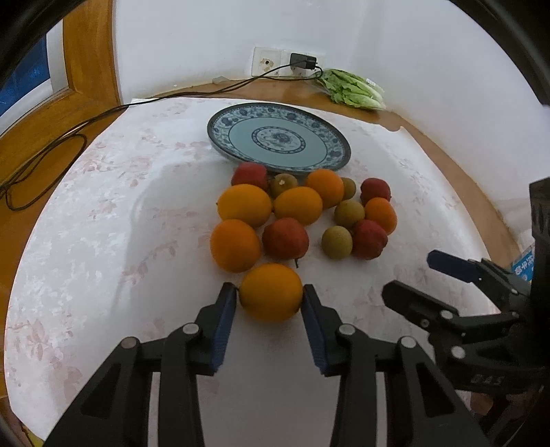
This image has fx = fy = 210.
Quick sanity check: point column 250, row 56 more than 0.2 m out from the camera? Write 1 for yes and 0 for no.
1
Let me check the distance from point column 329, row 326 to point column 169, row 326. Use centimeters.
~9.4 cm.
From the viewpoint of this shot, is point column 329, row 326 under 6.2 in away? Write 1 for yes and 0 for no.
1
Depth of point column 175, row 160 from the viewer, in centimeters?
~19.9 cm.
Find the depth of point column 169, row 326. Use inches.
~4.4 in.
